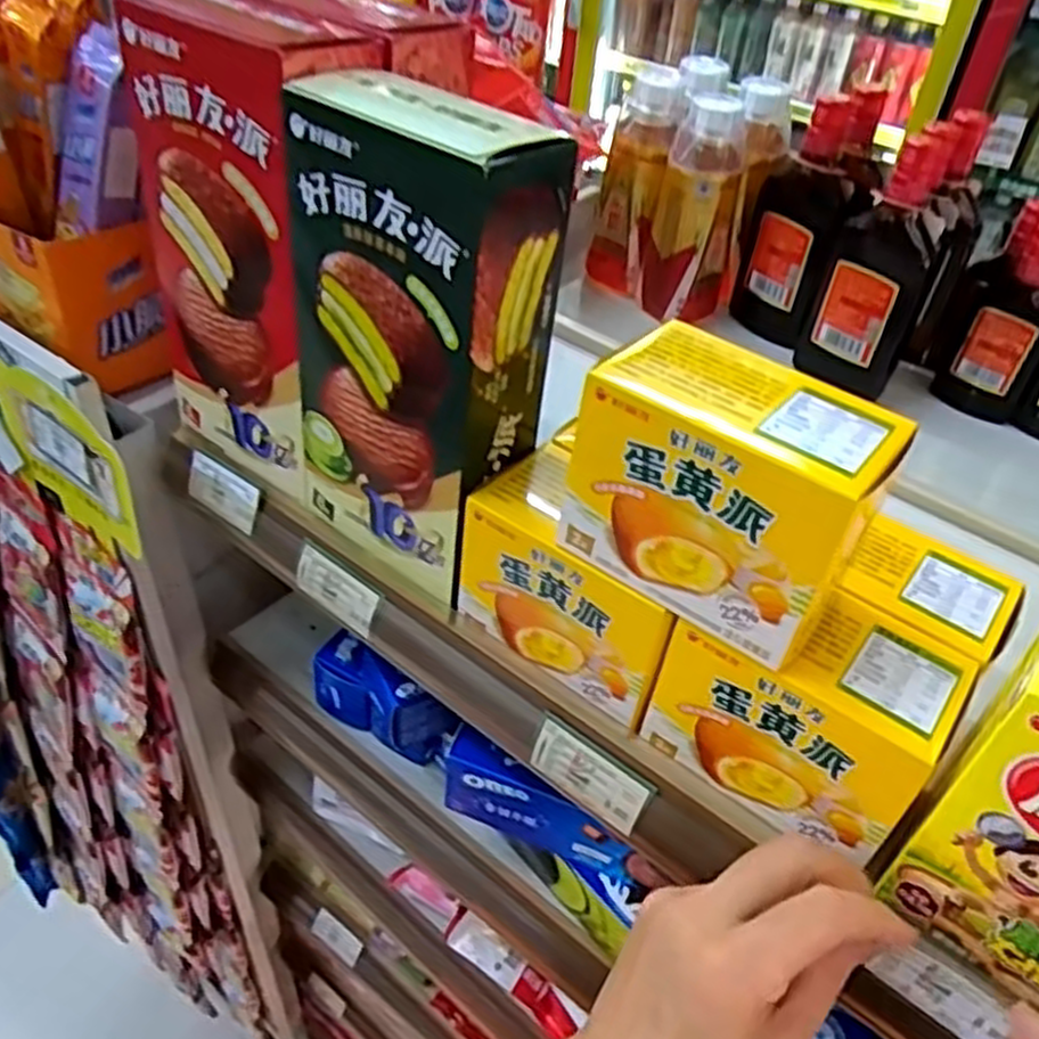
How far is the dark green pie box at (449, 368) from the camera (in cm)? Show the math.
Endpoints: (430, 86), (430, 593)
Actual size ≈ 23.8 cm
Size in pixels = 593 - 86 = 507 px
Focal length ≈ 860 px
Distance = focal length * actual size / size in pixels = 860 * 23.8 / 507 = 40.4 cm
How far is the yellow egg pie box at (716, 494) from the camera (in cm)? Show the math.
Endpoints: (584, 379), (864, 529)
Actual size ≈ 12.5 cm
Size in pixels = sqrt((864 - 584)^2 + (529 - 379)^2) = 318 px
Distance = focal length * actual size / size in pixels = 860 * 12.5 / 318 = 33.8 cm
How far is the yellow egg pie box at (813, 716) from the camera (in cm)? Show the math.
Endpoints: (671, 633), (933, 772)
Actual size ≈ 12.7 cm
Size in pixels = sqrt((933 - 671)^2 + (772 - 633)^2) = 297 px
Distance = focal length * actual size / size in pixels = 860 * 12.7 / 297 = 36.8 cm
